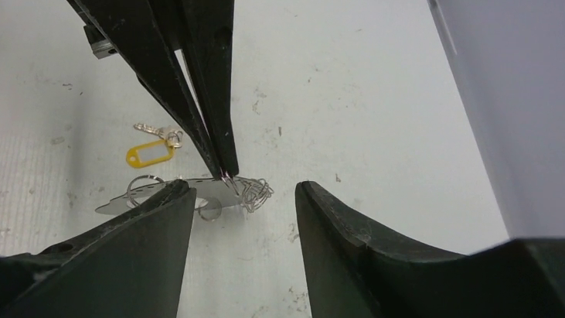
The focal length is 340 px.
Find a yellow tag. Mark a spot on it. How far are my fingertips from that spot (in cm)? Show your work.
Where the fingertips would meet: pixel (243, 189), depth ~ 14.9 cm
Yellow tag: pixel (153, 152), depth ~ 34.5 cm
Forward = object depth - fingertip depth = 34.5 - 14.9 = 19.6 cm
Right of the fingertips ~ -9.7 cm
Down from the fingertips ~ -1.3 cm
Straight-line distance = sqrt(forward**2 + right**2 + down**2) = sqrt(19.6**2 + (-9.7)**2 + (-1.3)**2) = 21.9 cm
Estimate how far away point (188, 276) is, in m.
0.311
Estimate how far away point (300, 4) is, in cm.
51.9
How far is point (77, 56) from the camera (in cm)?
35.8
